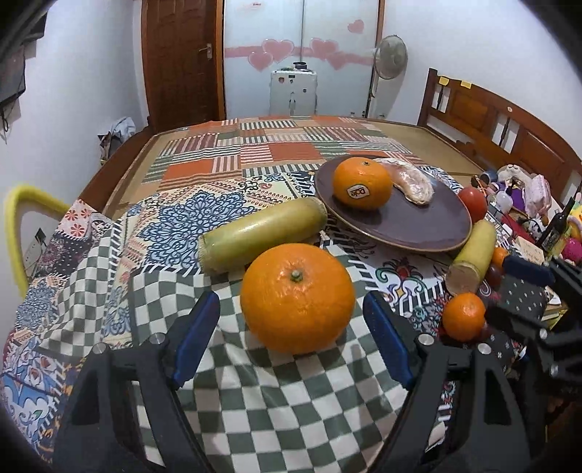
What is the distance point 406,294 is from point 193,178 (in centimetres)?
67.0

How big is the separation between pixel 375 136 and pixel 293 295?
1.144m

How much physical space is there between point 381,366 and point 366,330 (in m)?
0.029

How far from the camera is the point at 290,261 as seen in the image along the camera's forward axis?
117mm

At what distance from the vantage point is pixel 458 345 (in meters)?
0.120

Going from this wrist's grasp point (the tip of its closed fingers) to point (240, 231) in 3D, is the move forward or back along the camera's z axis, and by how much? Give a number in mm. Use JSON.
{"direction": "forward", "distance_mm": 35}

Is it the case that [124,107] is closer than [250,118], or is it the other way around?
[250,118]

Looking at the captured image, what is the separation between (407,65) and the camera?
1.322 meters

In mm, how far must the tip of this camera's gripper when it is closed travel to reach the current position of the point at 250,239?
56

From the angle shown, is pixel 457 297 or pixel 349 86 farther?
pixel 349 86

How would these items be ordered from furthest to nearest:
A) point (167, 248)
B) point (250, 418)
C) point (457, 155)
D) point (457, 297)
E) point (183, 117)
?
point (183, 117) → point (457, 155) → point (167, 248) → point (457, 297) → point (250, 418)

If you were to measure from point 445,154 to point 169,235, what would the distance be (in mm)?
1357

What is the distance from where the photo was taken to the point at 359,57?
159.6cm

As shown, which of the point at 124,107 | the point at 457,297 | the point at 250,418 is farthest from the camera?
the point at 124,107

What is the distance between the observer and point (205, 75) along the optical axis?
1862 mm

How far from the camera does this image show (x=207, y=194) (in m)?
0.264

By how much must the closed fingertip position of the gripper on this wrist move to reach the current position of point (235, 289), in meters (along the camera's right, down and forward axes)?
(-0.043, 0.008, 0.034)

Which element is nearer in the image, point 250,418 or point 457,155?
point 250,418

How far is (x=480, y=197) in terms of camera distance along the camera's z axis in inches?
8.39

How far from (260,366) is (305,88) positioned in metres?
1.784

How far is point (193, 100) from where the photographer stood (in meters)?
2.030

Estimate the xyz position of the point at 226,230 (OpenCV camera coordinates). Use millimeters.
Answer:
(-49, -3, 165)

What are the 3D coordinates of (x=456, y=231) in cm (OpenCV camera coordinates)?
(17.8, -0.4, 19.3)

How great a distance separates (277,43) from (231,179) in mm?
1946

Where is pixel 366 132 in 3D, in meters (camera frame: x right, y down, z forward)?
(0.396, -0.537, 1.051)

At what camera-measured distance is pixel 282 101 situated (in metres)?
1.514

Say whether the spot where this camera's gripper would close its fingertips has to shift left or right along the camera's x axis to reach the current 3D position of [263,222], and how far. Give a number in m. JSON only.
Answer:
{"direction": "left", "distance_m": 0.022}
